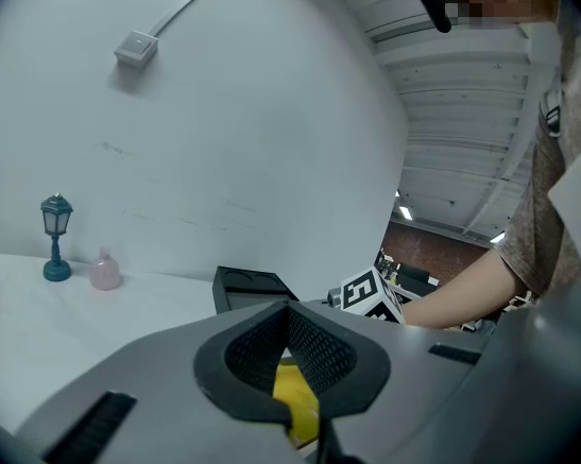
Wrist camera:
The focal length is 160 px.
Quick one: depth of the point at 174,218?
390 mm.
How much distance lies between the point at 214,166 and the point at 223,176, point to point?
43 mm.
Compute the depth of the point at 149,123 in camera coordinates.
270 mm.
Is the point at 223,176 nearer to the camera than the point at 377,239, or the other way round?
The point at 223,176.
